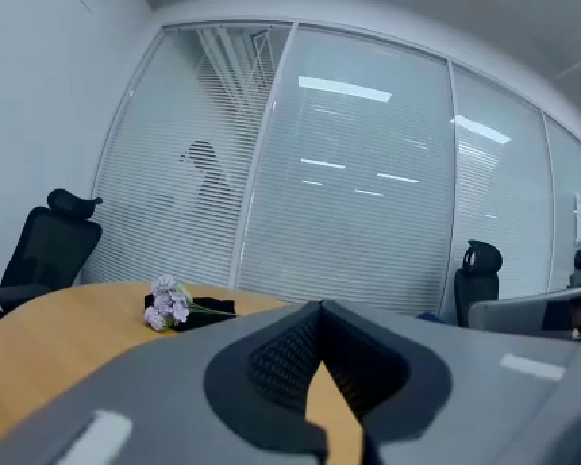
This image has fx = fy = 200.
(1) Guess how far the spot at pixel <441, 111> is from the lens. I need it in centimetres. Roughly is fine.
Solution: around 89 cm
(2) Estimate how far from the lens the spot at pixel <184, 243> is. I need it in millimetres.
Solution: around 1012 mm
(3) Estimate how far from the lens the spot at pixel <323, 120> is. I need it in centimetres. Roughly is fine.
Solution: around 95 cm
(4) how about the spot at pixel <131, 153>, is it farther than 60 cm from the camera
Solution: yes
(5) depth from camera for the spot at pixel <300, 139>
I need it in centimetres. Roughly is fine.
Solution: around 96 cm
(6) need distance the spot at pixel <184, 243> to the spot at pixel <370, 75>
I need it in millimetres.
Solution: around 1418 mm
